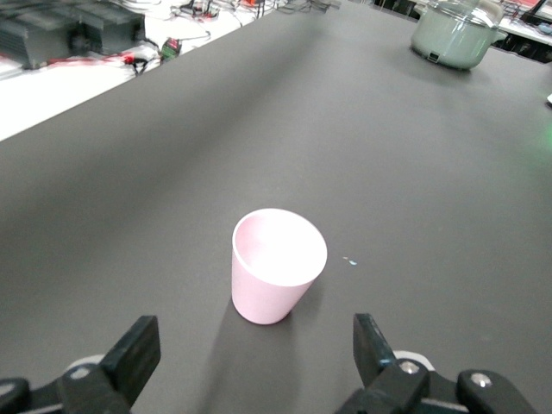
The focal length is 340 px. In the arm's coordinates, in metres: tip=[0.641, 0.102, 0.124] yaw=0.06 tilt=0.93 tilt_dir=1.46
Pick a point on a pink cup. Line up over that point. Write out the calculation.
Pink cup: at (279, 249)
Spot straight below the gripper: (232, 412)
Error right in the picture ≈ 0.026 m
Error up in the picture ≈ 0.121 m
Picture right, in the arm's axes = (cos(yaw), sin(yaw)) = (cos(0.06), sin(0.06)) = (0.998, 0.060)
Picture up, in the arm's axes = (-sin(yaw), cos(yaw)) = (-0.060, 0.998)
Move = error right * picture right + error up * picture up = 0.026 * (0.998, 0.060) + 0.121 * (-0.060, 0.998) = (0.019, 0.122) m
New position = tip + move = (0.641, 0.102) + (0.019, 0.122) = (0.660, 0.224) m
Distance to move = sqrt(0.019^2 + 0.122^2) = 0.123 m
Lined up already (within 0.02 m)? 0.123 >= 0.02, so no
